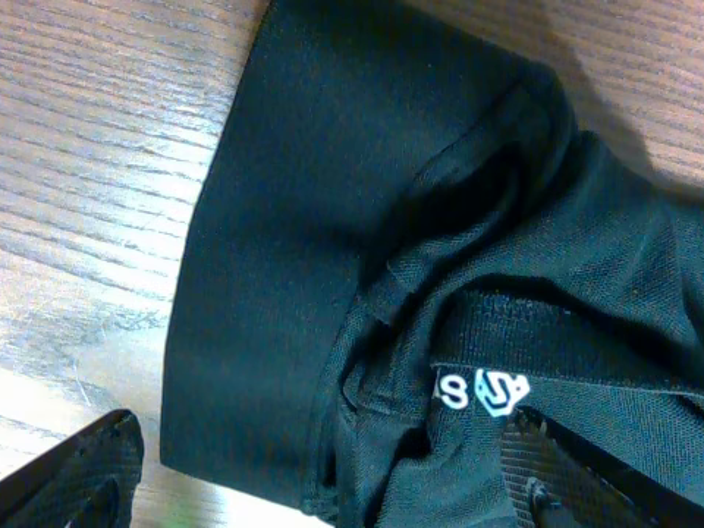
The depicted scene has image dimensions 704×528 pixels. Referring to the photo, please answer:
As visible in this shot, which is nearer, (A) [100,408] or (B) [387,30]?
(B) [387,30]

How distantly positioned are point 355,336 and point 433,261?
1.52 inches

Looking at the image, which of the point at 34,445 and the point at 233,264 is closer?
the point at 233,264

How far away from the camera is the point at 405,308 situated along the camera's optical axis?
152 millimetres

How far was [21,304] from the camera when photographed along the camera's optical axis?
168 mm

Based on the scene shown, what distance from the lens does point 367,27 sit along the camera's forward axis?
13.5 cm

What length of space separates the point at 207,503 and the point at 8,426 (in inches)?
3.63

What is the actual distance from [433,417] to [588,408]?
0.159 ft

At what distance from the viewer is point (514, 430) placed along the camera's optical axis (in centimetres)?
9.2

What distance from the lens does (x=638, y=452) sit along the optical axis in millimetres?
160

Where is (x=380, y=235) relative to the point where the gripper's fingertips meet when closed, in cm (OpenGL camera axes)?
(1.6, 4.3, -5.9)

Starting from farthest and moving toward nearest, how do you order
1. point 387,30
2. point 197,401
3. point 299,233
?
point 197,401 > point 299,233 > point 387,30

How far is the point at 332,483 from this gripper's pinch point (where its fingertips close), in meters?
0.109

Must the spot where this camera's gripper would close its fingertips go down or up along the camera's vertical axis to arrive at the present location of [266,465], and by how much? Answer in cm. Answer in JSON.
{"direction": "down", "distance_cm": 4.8}

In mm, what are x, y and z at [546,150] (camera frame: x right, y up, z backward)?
(55, 32, -139)

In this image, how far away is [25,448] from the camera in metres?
0.196

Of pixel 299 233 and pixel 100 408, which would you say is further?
pixel 100 408

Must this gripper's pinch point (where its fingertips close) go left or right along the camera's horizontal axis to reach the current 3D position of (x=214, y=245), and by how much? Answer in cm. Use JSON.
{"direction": "left", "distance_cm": 3.9}

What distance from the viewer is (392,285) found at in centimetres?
15.1

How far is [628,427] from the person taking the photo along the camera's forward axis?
0.157 meters

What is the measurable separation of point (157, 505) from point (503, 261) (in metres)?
0.188

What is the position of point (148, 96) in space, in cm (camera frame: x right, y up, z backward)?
(-6.2, 5.1, -14.2)

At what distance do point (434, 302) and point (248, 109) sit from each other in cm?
8.1

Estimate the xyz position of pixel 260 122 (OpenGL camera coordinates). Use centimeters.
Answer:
(-2.8, 4.3, -14.4)

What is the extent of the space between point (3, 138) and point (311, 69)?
10.1 centimetres

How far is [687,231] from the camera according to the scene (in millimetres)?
162

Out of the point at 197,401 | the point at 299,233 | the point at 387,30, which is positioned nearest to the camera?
the point at 387,30
